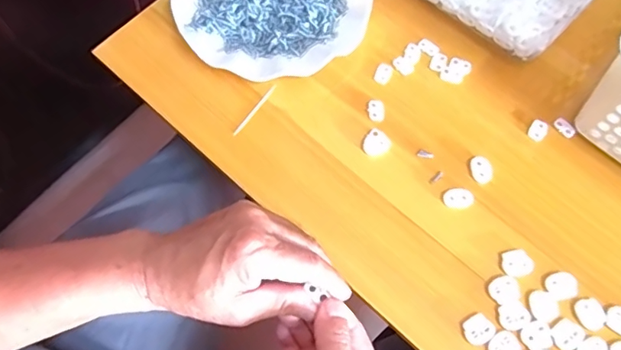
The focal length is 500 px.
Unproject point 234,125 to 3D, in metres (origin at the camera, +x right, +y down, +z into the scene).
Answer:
(-0.068, -0.044, 0.446)

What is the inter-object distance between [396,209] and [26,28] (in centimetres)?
57.7

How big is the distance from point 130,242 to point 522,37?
361mm

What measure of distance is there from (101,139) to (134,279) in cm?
75.0

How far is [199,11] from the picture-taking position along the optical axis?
472mm

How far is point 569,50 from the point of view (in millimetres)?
468

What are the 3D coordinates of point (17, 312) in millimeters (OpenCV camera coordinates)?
(-188, 89, 322)

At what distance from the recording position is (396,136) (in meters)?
0.437

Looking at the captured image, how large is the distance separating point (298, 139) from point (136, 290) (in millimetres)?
186

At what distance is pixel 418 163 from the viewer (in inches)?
16.86

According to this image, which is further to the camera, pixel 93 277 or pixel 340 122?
pixel 340 122

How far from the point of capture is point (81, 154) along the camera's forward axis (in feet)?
3.268

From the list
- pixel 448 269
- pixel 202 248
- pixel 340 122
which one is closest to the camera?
pixel 202 248

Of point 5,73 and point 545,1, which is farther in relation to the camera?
point 5,73

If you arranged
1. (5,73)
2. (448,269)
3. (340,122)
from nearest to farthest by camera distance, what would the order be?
1. (448,269)
2. (340,122)
3. (5,73)

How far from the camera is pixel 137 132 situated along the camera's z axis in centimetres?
102.4

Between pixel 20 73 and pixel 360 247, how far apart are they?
23.37 inches

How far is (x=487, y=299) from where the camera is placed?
1.251 ft

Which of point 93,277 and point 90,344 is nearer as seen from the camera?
point 93,277

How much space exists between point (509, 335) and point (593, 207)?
0.130 m

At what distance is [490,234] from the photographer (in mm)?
401

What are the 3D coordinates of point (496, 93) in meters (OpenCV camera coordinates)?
(0.169, -0.074, 0.453)

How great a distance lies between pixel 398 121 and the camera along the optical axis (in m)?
0.443
